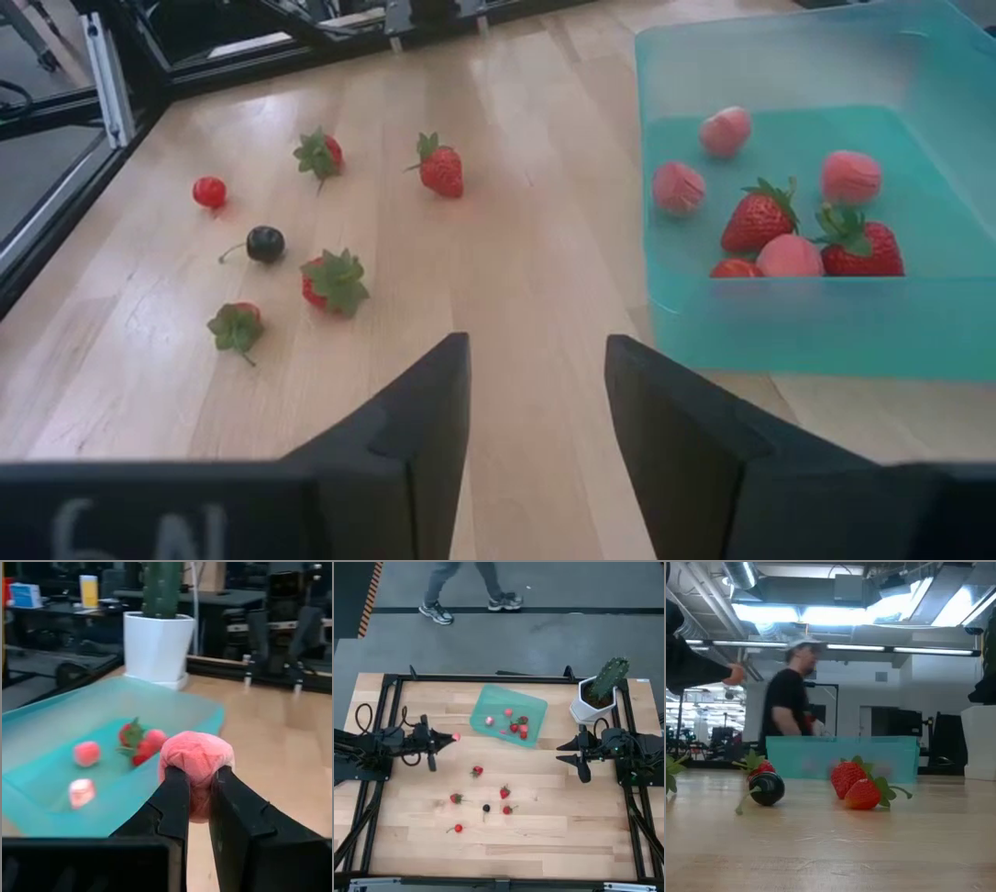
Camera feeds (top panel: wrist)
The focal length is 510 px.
Q: Which way, and how far, should the hand shift sideways to be centered on the tupperware near (872, 311)? (in centimeters) Leave out the unit. Positive means right.
A: 13.1
